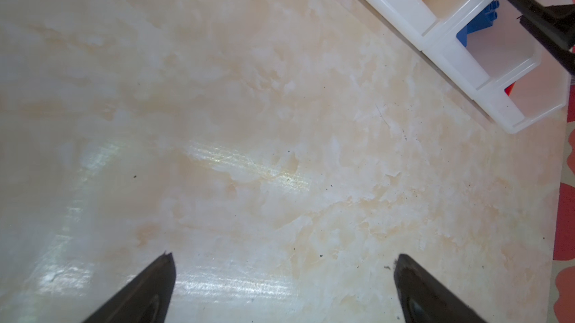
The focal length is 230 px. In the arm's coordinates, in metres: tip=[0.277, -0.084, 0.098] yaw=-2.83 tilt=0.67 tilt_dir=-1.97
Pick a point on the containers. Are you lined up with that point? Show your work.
Containers: pixel (385, 3)
Where the gripper would land, going straight down: (228, 209)
Offset right in the image ≈ 0.135 m
Offset up in the image ≈ 0.166 m
Image right, in the arm's axes = (cos(yaw), sin(yaw)) = (cos(-2.83), sin(-2.83)) = (-0.952, -0.307)
Image up, in the arm's axes = (-sin(yaw), cos(yaw)) = (0.307, -0.952)
Move = offset right × image right + offset up × image up = 0.135 × (-0.952, -0.307) + 0.166 × (0.307, -0.952) = (-0.078, -0.199) m
New position = tip + move = (0.277, -0.084) + (-0.078, -0.199) = (0.199, -0.283) m
Length of the move = √((-0.078)² + (-0.199)²) = 0.214 m
Lined up (within 0.02 m)? 0.214 ≥ 0.02, so no
